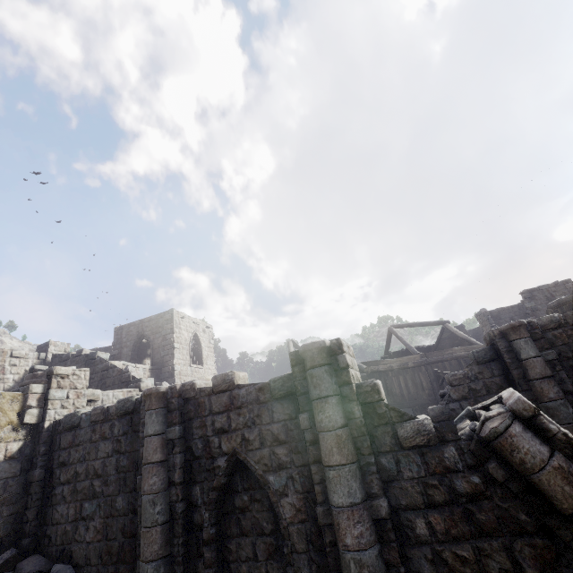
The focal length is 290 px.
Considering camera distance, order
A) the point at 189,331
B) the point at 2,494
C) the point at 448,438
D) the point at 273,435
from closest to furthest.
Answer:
1. the point at 448,438
2. the point at 273,435
3. the point at 2,494
4. the point at 189,331

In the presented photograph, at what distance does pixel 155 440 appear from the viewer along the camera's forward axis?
7.18 m

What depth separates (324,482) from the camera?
223 inches

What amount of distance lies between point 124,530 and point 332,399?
21.3 feet

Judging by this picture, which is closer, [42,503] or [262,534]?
[262,534]

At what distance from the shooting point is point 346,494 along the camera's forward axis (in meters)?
5.17

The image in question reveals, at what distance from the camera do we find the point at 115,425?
27.6 feet

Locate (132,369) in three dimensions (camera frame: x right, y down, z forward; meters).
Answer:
(-8.57, 4.62, 16.00)

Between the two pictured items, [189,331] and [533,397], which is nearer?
[533,397]

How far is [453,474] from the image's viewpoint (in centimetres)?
515

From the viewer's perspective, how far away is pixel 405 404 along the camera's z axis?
19.2 meters

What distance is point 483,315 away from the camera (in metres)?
29.5

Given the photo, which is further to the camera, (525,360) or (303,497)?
(525,360)

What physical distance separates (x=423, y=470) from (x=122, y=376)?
15.4m

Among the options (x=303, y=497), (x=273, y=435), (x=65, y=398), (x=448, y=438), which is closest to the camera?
(x=448, y=438)

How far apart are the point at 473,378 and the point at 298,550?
7503 millimetres

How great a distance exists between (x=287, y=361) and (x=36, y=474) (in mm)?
57415

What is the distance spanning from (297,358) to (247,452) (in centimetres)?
248

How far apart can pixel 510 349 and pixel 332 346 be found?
6.86m

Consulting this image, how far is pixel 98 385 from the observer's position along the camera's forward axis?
15938mm

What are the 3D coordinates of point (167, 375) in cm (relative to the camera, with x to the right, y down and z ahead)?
(-888, 667, 2145)

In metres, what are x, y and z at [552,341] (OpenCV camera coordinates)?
(8.48, 1.75, 9.12)

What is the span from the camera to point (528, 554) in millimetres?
4496
